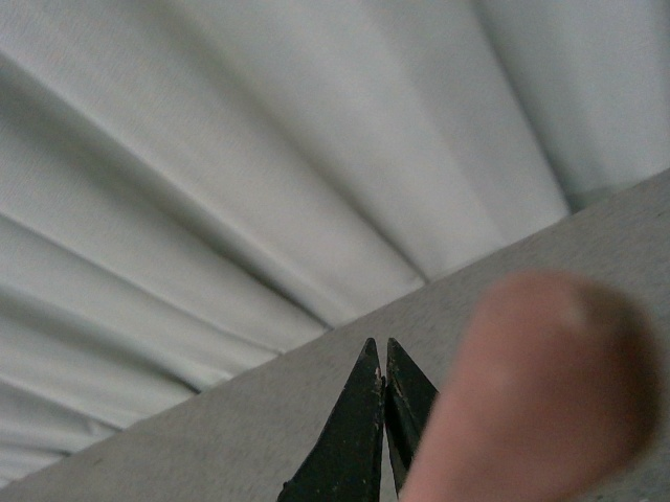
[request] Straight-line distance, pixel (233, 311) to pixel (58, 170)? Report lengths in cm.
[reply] 21.7
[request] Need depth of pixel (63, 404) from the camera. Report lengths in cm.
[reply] 63.1
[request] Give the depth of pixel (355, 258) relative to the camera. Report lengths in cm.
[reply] 43.4
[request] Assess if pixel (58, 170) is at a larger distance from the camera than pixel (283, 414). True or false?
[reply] false
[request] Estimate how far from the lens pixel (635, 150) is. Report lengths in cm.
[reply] 37.6
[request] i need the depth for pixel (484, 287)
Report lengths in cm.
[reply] 43.4
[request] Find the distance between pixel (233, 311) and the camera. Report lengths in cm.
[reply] 46.8
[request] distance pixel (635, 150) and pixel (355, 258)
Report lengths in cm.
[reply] 27.8
